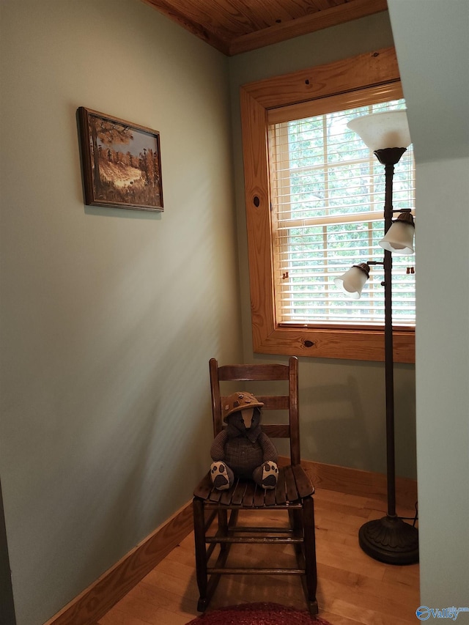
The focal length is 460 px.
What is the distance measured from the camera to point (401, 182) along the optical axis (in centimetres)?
223

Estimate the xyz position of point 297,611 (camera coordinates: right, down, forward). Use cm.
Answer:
(23, 110, 171)

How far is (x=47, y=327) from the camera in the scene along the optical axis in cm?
156

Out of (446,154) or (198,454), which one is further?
(198,454)

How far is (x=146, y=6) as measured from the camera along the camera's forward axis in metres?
1.98

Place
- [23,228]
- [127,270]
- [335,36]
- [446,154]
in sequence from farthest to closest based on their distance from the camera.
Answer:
[335,36], [127,270], [23,228], [446,154]

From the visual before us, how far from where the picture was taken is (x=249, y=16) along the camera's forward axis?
2242mm

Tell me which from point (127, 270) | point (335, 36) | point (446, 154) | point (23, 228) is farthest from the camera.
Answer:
point (335, 36)

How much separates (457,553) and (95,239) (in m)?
1.54

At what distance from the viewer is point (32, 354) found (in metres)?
1.51

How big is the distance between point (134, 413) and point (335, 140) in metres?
1.66

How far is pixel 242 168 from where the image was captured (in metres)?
2.63

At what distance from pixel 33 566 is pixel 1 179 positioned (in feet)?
4.07

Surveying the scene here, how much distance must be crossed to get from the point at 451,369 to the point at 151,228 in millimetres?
1332

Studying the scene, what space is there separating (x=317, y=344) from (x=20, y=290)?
1.55 metres

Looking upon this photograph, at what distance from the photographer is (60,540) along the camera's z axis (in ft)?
5.27

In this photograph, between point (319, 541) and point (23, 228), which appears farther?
point (319, 541)

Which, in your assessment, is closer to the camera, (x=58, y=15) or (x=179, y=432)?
(x=58, y=15)

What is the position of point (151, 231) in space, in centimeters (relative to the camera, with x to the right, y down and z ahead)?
(-36, -35, 201)

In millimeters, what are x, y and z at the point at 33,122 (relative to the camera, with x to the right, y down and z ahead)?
(-651, -614, 1497)

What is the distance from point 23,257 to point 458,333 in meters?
1.30

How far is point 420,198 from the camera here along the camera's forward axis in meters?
1.21

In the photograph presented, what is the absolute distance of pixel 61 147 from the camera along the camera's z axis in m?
1.59
